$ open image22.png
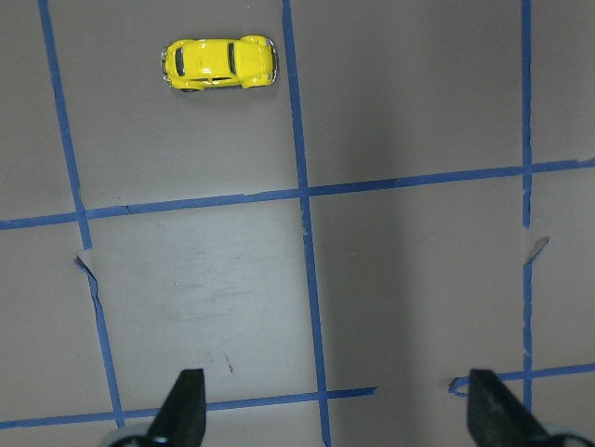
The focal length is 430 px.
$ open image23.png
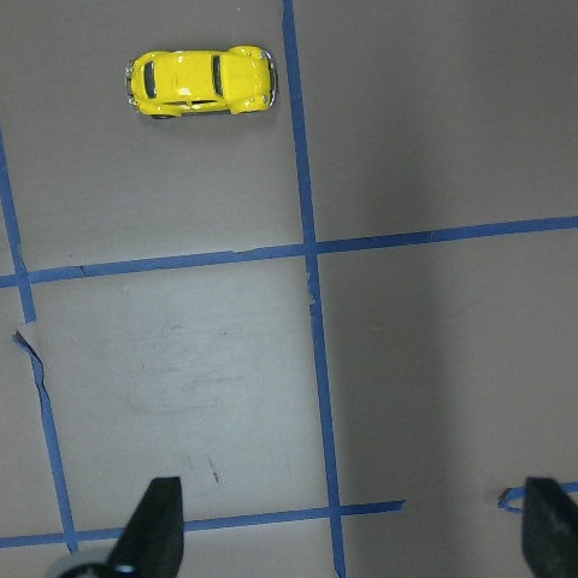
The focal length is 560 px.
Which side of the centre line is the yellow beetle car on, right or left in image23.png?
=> left
